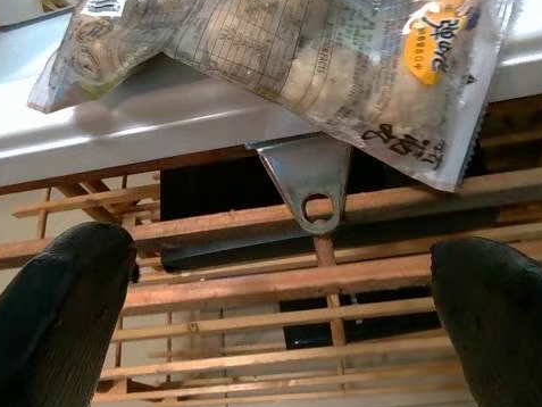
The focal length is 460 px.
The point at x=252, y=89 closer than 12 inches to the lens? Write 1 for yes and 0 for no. 1
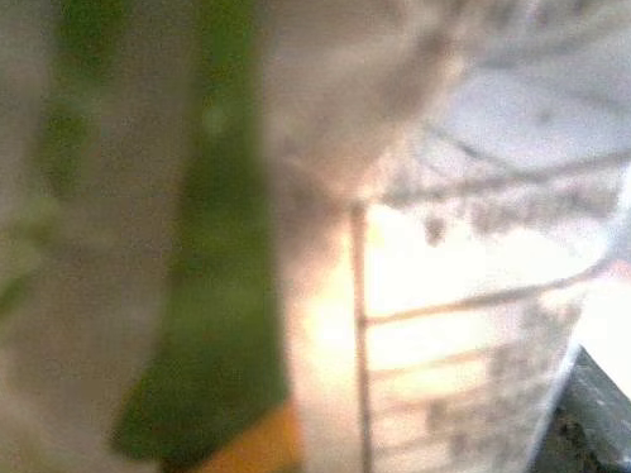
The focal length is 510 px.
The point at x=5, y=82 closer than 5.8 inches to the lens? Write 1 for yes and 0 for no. 1
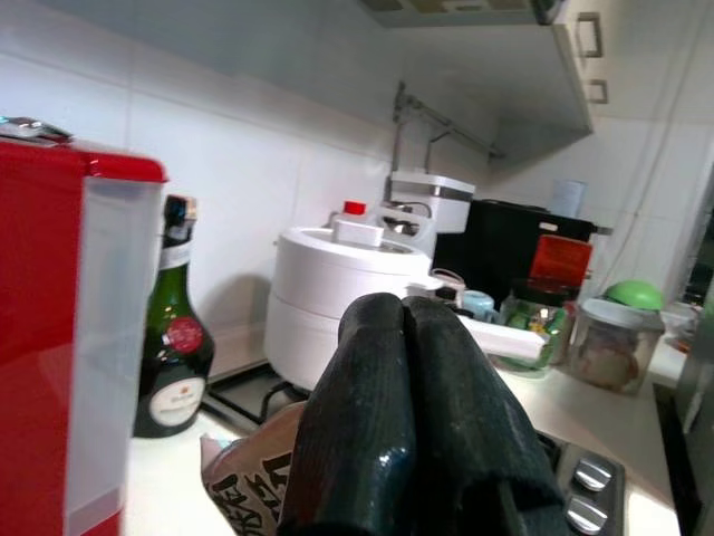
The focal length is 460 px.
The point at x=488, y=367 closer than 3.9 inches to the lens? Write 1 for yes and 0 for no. 1
